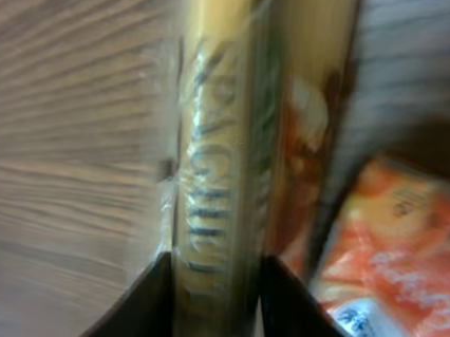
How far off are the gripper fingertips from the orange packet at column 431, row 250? Roughly 7.0 centimetres
